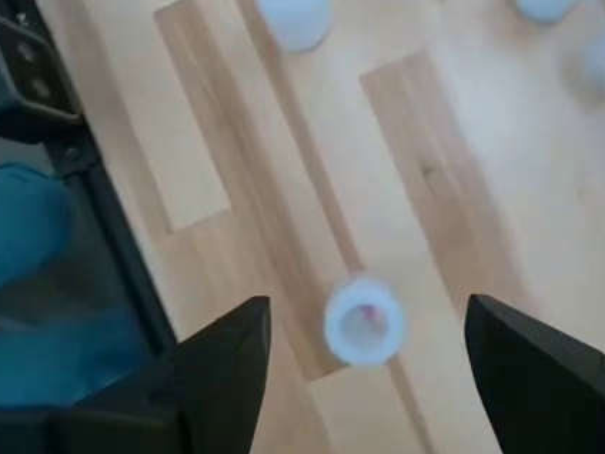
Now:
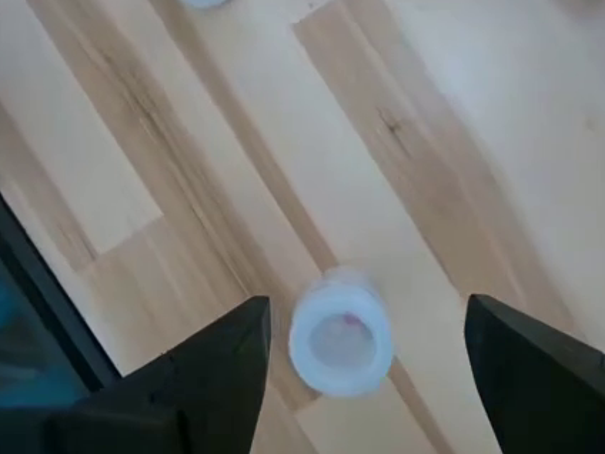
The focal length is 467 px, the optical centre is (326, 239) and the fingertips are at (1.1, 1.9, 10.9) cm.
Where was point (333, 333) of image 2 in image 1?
[359, 319]
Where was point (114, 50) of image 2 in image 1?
[216, 72]
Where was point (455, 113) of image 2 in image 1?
[477, 166]
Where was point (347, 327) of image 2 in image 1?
[370, 316]
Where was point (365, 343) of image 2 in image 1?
[382, 330]
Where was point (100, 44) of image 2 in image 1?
[206, 65]
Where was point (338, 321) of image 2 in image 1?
[364, 311]
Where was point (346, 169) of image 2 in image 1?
[383, 197]
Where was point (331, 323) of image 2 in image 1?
[359, 311]
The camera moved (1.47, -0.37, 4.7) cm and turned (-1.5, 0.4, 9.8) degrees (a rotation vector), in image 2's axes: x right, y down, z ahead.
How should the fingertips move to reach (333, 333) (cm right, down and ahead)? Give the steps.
In image 1: (359, 319)
Lens distortion: small
Corrected for the turn = (359, 319) rotated by (1.5, -0.4, -9.8) degrees = (368, 300)
Disparity in x = 368 - 333 = 35 px
Pixels from centre = 368 - 326 = 42 px
Depth = (focal length × move right - pixels from centre × move ahead) / disparity = (467 × 1.47 - 42 × 4.7) / 35 = (686.49 - 197.4) / 35 = 489.09 / 35 = 14.0 cm
Right of the camera = (x - centre x) × depth / focal length = (333 - 326) × 14.0 / 467 = 0.2 cm
Down from the camera = (y - centre y) × depth / focal length = (333 - 239) × 14.0 / 467 = 2.8 cm
From the fingertips = (right, down, depth) - fingertips = (0.2, 2.8, 14.0) - (1.1, 1.9, 10.9) = (-0.9, 0.9, 3.1) cm
If I closed now, would that point be between the fingertips? no
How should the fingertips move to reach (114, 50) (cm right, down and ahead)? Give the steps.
In image 1: (216, 72)
Lens distortion: small
Corrected for the turn = (216, 72) rotated by (1.5, -0.4, -9.8) degrees = (183, 80)
Disparity in x = 183 - 114 = 69 px
Pixels from centre = 183 - 326 = -143 px
Depth = (focal length × move right - pixels from centre × move ahead) / disparity = (467 × 1.47 - (-143) × 4.7) / 69 = (686.49 - (-672.1)) / 69 = 1358.59 / 69 = 19.7 cm
Right of the camera = (x - centre x) × depth / focal length = (114 - 326) × 19.7 / 467 = -8.9 cm
Down from the camera = (y - centre y) × depth / focal length = (50 - 239) × 19.7 / 467 = -8.0 cm
From the fingertips = (right, down, depth) - fingertips = (-8.9, -8.0, 19.7) - (1.1, 1.9, 10.9) = (-10.0, -9.9, 8.8) cm
If I closed now, would that point be between the fingertips? no
